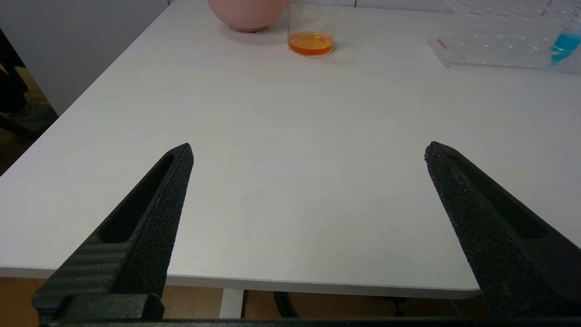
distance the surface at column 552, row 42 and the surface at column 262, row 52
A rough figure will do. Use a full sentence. The real-world distance between the surface at column 552, row 42 and the surface at column 262, row 52 is approximately 43 cm.
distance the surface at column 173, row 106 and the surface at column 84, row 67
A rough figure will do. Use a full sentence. The real-world distance between the surface at column 173, row 106 and the surface at column 84, row 67 is approximately 59 cm.
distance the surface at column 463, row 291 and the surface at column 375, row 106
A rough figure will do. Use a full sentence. The real-world distance between the surface at column 463, row 291 and the surface at column 375, row 106 is approximately 22 cm.
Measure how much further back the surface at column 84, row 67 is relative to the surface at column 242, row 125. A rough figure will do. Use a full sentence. From the camera, the surface at column 84, row 67 is more distant than the surface at column 242, row 125 by 43 cm.
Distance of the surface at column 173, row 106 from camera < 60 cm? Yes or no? Yes
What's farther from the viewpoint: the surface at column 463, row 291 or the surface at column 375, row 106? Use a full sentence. Of the surface at column 463, row 291 and the surface at column 375, row 106, the camera is farther from the surface at column 375, row 106.
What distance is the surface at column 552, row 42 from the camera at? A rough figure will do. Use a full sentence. The depth of the surface at column 552, row 42 is 43 cm.
